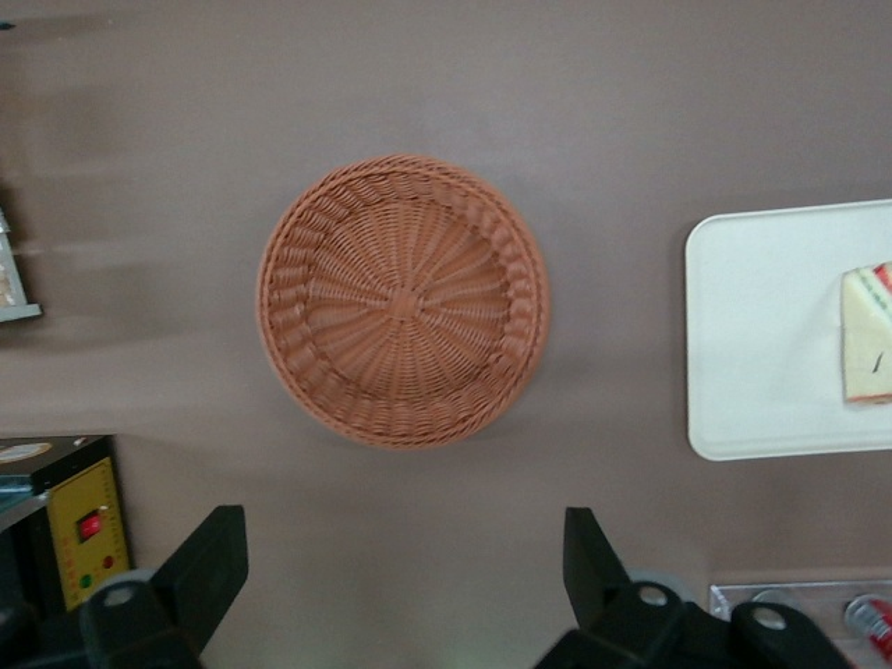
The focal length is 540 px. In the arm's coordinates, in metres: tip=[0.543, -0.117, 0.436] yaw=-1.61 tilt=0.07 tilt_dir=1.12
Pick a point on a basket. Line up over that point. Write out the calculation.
Basket: at (404, 300)
Spot straight below the gripper: (461, 336)
Error right in the picture ≈ -0.060 m
Error up in the picture ≈ 0.039 m
Picture right, in the arm's axes = (cos(yaw), sin(yaw)) = (cos(-1.61), sin(-1.61)) = (-0.039, -0.999)
Picture up, in the arm's axes = (-sin(yaw), cos(yaw)) = (0.999, -0.039)
Move = error right × picture right + error up × picture up = -0.060 × (-0.039, -0.999) + 0.039 × (0.999, -0.039) = (0.041, 0.058) m
New position = tip + move = (0.543, -0.117) + (0.041, 0.058) = (0.584, -0.059) m
Distance to move = √(0.041² + 0.058²) = 0.071 m
Lined up already (within 0.02 m)? 0.071 ≥ 0.02, so no
